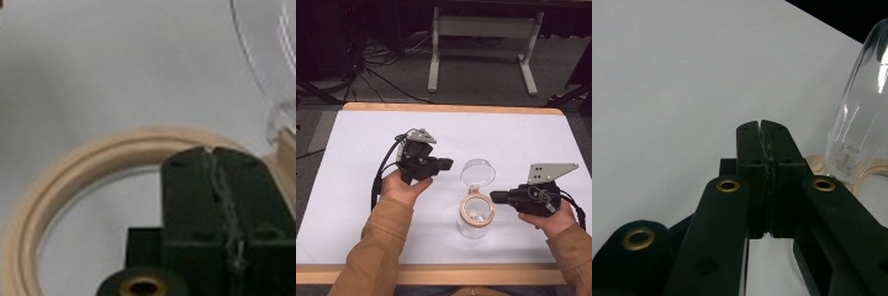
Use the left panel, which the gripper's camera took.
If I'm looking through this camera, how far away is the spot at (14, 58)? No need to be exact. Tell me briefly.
36 centimetres from the camera.
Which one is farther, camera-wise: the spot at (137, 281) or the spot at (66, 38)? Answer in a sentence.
The spot at (66, 38) is further away.
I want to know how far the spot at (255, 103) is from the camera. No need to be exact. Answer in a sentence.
The camera is 31 centimetres from the spot at (255, 103).
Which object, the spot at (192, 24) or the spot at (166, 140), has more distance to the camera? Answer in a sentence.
It's the spot at (192, 24).
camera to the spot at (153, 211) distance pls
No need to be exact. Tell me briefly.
Depth: 27 centimetres.
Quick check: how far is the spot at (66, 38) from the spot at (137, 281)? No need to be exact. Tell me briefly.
Approximately 31 centimetres.
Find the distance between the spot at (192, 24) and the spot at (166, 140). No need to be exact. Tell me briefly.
21 centimetres
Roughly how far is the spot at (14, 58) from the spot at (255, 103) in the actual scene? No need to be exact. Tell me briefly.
Around 15 centimetres.
